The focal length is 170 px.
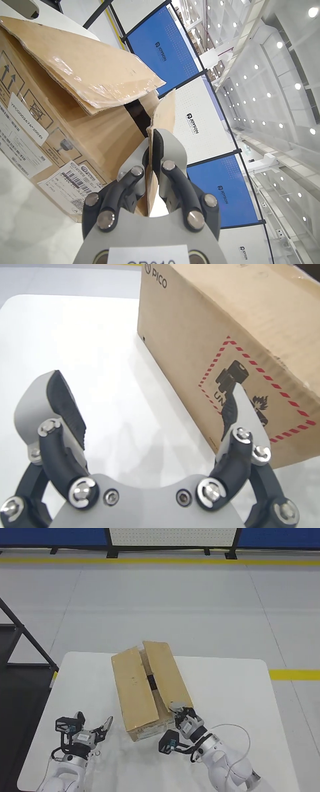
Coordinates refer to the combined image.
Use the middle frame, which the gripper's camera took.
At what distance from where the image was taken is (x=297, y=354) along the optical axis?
13.4cm

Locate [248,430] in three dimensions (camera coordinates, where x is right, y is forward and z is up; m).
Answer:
(0.044, 0.090, -0.017)

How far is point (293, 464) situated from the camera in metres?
0.267

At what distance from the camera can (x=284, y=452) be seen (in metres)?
0.167

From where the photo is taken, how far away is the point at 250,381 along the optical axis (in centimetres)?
16.1

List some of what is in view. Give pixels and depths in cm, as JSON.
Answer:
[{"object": "box", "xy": [238, 330], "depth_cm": 14.8}, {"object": "table", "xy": [74, 337], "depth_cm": 31.7}]

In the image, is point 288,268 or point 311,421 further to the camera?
point 288,268

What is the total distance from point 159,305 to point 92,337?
0.163 m

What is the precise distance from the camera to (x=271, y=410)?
0.513 ft

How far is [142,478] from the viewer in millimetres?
225

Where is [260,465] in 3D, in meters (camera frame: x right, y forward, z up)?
(0.046, 0.084, -0.032)

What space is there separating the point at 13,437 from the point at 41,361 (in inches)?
5.13

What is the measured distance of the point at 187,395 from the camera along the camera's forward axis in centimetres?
26.5

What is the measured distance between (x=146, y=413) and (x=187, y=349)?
114mm

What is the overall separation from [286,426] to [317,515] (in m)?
0.190

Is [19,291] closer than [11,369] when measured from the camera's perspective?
No

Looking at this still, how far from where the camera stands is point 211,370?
19.8cm

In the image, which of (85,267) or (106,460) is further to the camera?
(85,267)
